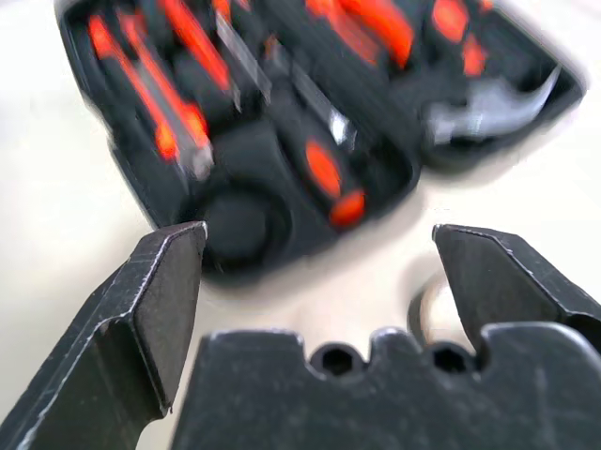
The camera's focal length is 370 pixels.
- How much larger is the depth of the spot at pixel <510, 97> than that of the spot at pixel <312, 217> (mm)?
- 39 mm
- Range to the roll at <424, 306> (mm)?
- 170 mm
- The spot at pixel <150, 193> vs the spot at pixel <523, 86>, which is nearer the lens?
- The spot at pixel <150, 193>
